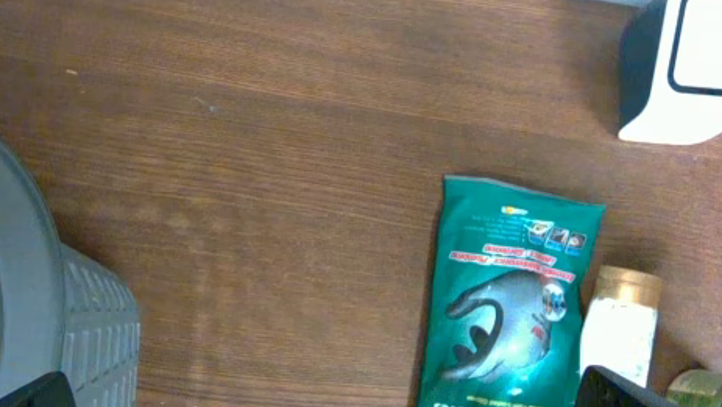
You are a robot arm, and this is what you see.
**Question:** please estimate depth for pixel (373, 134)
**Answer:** 18.3 inches

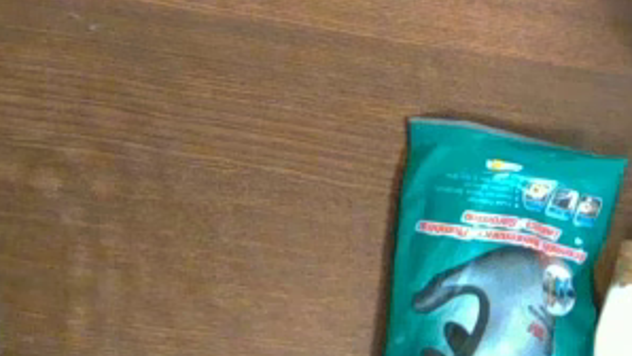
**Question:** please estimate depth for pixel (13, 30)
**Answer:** 17.0 inches

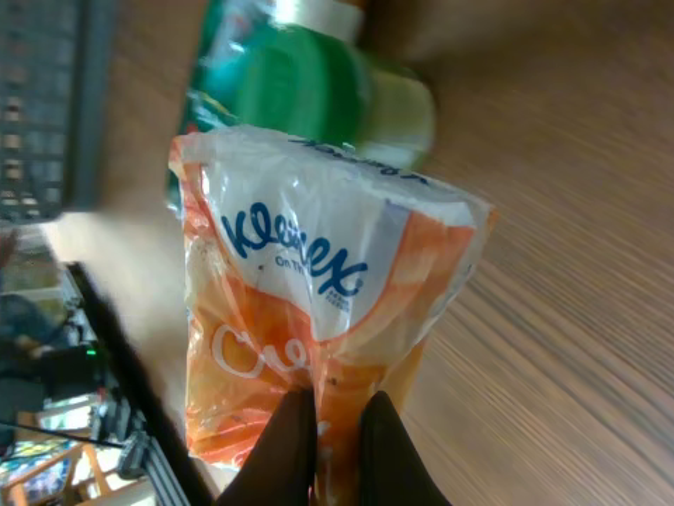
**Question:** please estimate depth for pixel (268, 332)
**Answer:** 3.7 inches

